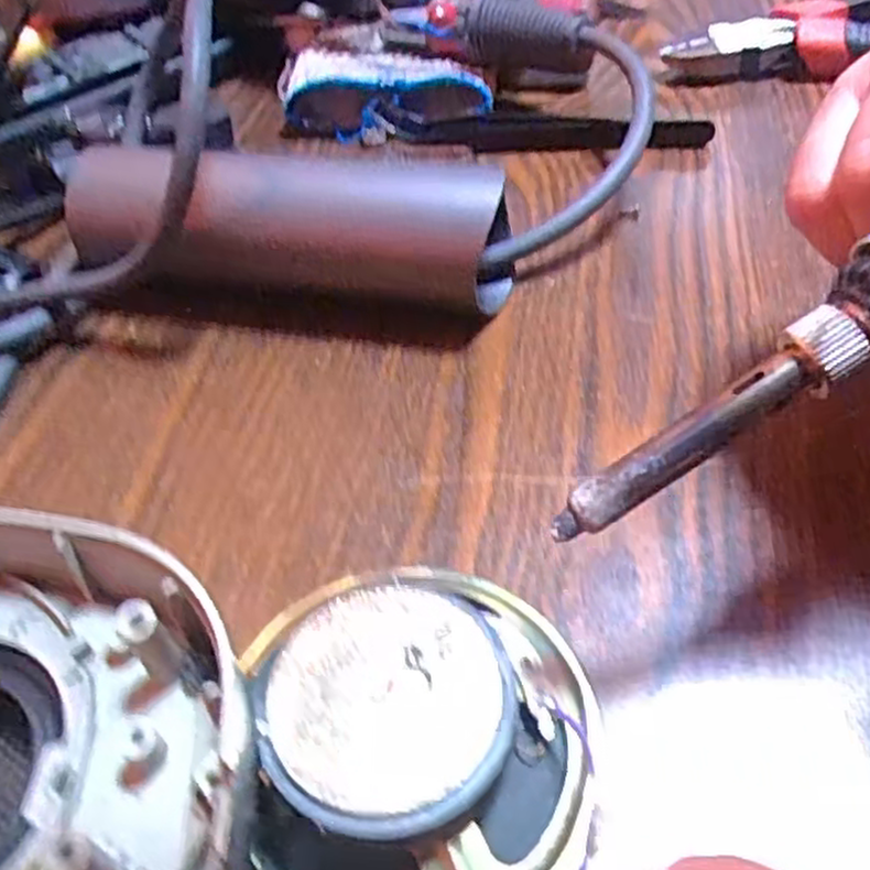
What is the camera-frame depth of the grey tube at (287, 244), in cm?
23.9
